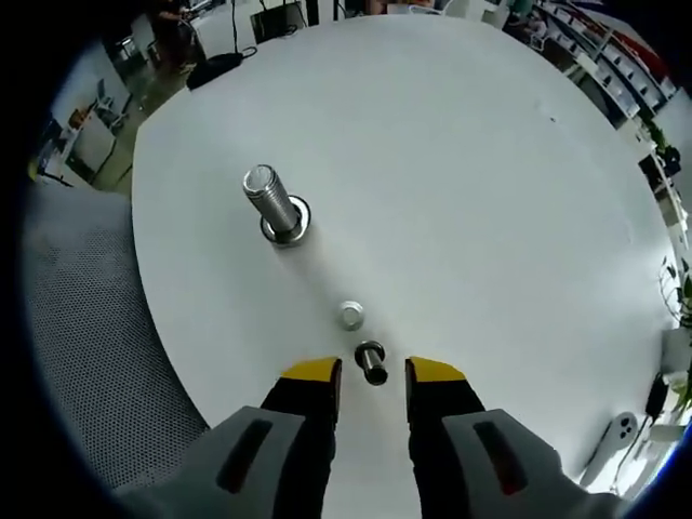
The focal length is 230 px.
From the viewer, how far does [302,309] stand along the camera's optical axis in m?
0.152

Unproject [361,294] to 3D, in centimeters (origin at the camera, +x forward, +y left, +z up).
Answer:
(15.6, 0.1, -2.4)

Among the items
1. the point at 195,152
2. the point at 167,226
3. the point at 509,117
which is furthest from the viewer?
the point at 509,117

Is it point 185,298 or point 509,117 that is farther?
point 509,117

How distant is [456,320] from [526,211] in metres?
0.132

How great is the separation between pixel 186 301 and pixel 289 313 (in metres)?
0.097

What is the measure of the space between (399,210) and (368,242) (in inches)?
1.44

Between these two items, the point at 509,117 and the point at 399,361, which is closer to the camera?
the point at 399,361

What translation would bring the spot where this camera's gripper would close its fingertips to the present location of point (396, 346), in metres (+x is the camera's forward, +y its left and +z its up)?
(0.020, -0.011, -0.004)

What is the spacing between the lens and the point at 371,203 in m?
0.174

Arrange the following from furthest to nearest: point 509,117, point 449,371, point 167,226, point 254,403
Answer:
point 509,117
point 167,226
point 254,403
point 449,371

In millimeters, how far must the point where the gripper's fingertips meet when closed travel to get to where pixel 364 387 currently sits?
36

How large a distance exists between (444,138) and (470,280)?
5.56 inches

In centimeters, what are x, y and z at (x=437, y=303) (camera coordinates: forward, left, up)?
(15.6, -5.3, -3.1)

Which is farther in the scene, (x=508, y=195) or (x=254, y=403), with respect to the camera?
(x=508, y=195)

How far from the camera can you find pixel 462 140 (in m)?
0.198

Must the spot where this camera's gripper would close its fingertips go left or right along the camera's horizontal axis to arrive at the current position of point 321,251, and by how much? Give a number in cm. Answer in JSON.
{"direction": "left", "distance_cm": 4.1}

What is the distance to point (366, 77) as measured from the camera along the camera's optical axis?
0.731 feet

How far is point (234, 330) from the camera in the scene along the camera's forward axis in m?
0.146

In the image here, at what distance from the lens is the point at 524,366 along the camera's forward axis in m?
0.144

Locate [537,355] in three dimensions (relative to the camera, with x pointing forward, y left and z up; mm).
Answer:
(146, -155, -84)

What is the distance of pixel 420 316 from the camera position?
154 mm

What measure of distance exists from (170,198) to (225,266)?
0.121 meters

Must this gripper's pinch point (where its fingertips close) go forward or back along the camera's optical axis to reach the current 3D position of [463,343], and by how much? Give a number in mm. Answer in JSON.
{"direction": "forward", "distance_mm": 21}

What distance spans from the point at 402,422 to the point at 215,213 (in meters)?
0.226

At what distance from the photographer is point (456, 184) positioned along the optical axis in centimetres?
18.2

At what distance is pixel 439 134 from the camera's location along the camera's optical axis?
19.8 cm
